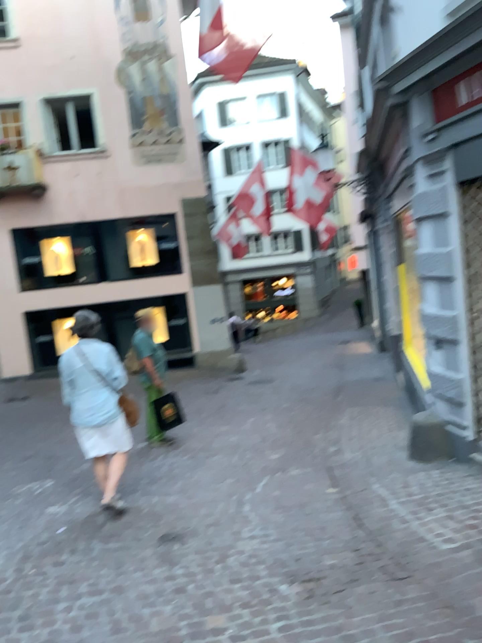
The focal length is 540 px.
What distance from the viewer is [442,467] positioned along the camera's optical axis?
419 centimetres

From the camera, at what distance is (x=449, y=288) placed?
4570 millimetres

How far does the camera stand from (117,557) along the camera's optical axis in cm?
344

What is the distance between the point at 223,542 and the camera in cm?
344

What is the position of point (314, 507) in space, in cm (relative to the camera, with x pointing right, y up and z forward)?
(53, -138, 384)

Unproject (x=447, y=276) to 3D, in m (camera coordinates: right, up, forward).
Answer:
(1.78, 0.33, 4.59)

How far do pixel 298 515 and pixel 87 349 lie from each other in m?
2.06

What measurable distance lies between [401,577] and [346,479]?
1.41 m

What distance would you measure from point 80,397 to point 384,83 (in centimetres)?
359

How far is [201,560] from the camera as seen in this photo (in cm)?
324

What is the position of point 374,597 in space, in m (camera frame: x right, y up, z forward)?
(0.66, -1.38, 2.62)

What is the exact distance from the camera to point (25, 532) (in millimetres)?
4230

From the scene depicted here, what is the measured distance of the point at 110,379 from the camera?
4.34 meters

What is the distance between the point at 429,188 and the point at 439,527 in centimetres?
269

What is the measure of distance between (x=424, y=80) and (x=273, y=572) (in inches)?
143

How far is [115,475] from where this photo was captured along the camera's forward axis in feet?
14.1

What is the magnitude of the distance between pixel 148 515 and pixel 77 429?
875mm

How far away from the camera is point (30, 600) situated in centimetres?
306
